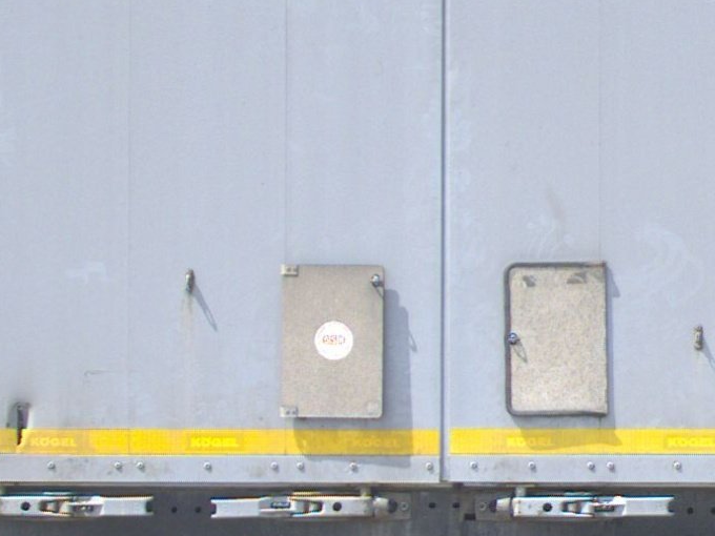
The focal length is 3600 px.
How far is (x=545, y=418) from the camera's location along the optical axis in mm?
7306

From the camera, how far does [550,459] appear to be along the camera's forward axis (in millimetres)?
7054

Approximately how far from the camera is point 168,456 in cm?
711

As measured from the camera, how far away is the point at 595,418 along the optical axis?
7.29m

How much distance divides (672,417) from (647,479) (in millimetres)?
249

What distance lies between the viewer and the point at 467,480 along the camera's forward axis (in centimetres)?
712

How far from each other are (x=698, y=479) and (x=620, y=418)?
0.33 metres

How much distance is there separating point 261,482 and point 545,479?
605 mm

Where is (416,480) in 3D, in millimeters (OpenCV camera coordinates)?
(117, 415, 7076)

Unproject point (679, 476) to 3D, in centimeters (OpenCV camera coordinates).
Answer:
(63, 41, 703)

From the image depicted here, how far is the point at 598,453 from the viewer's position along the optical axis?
7.02 meters

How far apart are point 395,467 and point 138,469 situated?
50cm

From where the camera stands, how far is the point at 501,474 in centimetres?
706

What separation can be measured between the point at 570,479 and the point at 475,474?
7.4 inches

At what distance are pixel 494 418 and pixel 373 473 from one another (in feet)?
1.05

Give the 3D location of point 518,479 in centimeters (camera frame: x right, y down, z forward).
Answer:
(32, 42, 709)

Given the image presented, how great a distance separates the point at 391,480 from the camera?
7076 mm

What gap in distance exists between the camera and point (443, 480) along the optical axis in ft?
23.2
